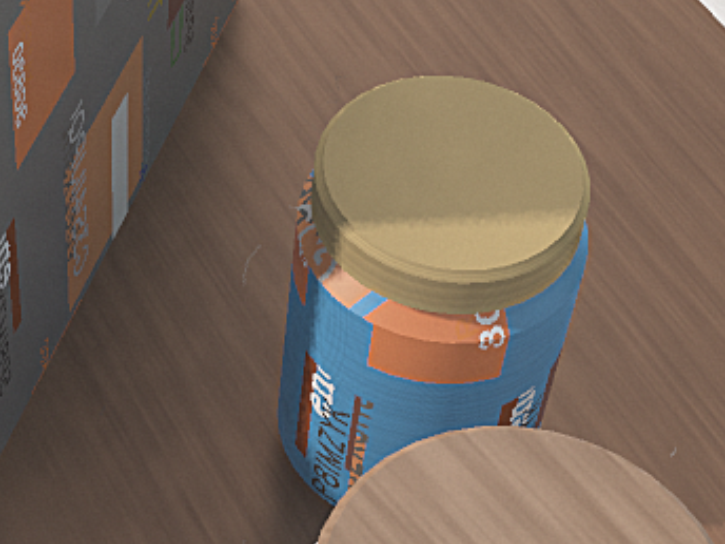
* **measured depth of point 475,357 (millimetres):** 444
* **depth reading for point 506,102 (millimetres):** 460
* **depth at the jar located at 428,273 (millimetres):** 427
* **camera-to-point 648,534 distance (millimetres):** 358
